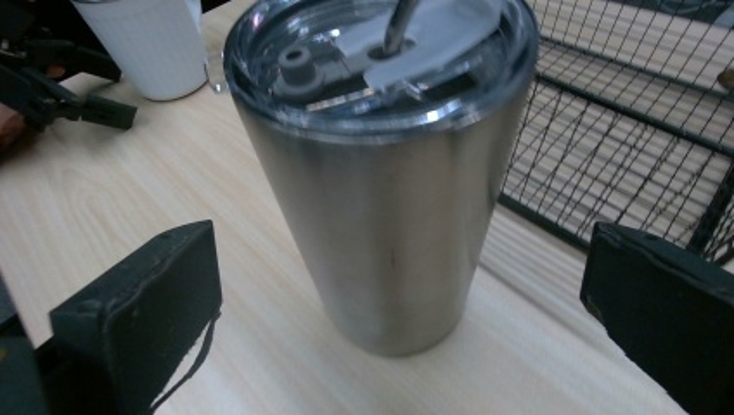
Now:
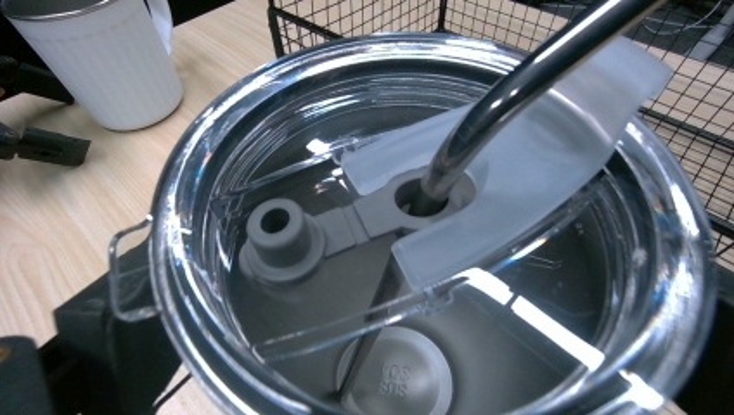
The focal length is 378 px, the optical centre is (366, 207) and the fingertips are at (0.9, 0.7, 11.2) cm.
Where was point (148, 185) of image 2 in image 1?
[186, 144]
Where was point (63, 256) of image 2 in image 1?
[121, 197]
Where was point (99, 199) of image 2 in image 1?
[147, 154]
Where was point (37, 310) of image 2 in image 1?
[107, 241]
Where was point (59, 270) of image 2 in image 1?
[119, 208]
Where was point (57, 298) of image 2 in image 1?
[120, 230]
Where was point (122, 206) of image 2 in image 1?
[166, 159]
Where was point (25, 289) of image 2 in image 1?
[94, 222]
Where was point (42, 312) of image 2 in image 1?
[111, 243]
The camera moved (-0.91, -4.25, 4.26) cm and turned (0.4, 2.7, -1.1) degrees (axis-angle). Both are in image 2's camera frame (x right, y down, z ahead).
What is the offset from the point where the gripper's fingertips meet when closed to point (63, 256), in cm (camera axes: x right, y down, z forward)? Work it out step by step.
Same point in image 1: (121, 197)
Lens distortion: small
Corrected for the turn = (121, 197) rotated by (-0.4, -2.7, 1.1) degrees = (95, 194)
Disparity in y = 194 - 256 = -62 px
Pixels from centre = 194 - 207 = -13 px
Depth = (focal length × move down - pixels from centre × move ahead) / disparity = (378 × (-4.25) - (-13) × 4.26) / (-62) = (-1606.5 - (-55.38)) / (-62) = -1551.12 / (-62) = 25.0 cm
Right of the camera ≈ -20.3 cm
Down from the camera ≈ 3.3 cm
From the fingertips = (right, down, depth) - fingertips = (-20.3, 3.3, 25.0) - (0.9, 0.7, 11.2) = (-21.2, 2.6, 13.8) cm
Would closing now pinch that exact spot? no
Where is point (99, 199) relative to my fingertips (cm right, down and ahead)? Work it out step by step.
Same point in image 1: (147, 154)
Lens distortion: small
Corrected for the turn = (147, 154) rotated by (-0.4, -2.7, 1.1) degrees = (124, 151)
Disparity in y = 151 - 199 = -48 px
Pixels from centre = 151 - 207 = -56 px
Depth = (focal length × move down - pixels from centre × move ahead) / disparity = (378 × (-4.25) - (-56) × 4.26) / (-48) = (-1606.5 - (-238.56)) / (-48) = -1367.94 / (-48) = 28.5 cm
Right of the camera ≈ -20.4 cm
Down from the camera ≈ -0.6 cm
From the fingertips = (right, down, depth) - fingertips = (-20.4, -0.6, 28.5) - (0.9, 0.7, 11.2) = (-21.3, -1.3, 17.3) cm
Would closing now pinch that exact spot? no
